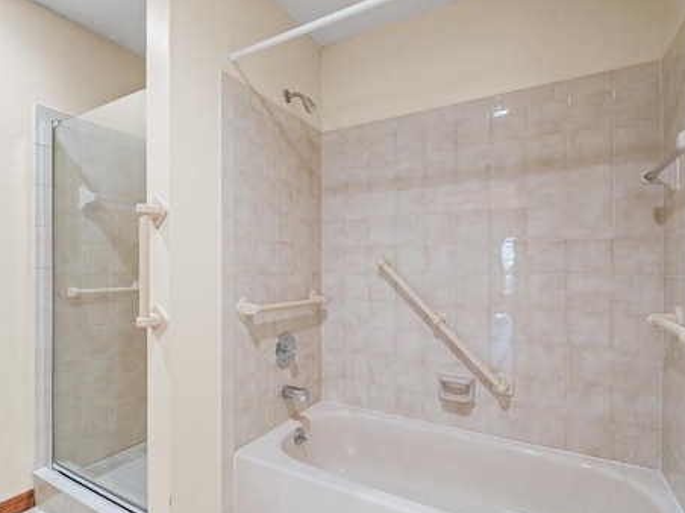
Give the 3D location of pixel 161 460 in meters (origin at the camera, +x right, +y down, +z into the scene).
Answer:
(-0.64, 0.72, 1.20)

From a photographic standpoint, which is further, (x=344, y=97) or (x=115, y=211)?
(x=344, y=97)

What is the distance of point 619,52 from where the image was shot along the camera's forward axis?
1.61 metres

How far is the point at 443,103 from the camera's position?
190cm

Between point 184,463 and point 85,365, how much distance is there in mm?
947

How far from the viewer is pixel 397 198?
77.9 inches

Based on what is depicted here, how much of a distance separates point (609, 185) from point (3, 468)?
293 cm

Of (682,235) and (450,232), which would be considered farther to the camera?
(450,232)

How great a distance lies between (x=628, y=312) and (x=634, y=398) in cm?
35

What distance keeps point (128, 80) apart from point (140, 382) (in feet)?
5.94

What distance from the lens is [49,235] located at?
174 centimetres

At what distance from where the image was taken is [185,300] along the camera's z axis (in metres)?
1.28

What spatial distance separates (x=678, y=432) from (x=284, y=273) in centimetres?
161

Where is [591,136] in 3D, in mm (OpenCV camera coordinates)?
(1020, -490, 1642)

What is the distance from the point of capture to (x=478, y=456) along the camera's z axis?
1734mm

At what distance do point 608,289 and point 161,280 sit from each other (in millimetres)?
1755

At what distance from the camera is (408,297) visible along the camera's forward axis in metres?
1.94

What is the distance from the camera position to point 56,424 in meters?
1.71

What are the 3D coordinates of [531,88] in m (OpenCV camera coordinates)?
(0.82, -0.74, 1.74)

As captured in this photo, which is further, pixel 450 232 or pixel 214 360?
pixel 450 232

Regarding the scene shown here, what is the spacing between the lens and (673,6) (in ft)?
4.82
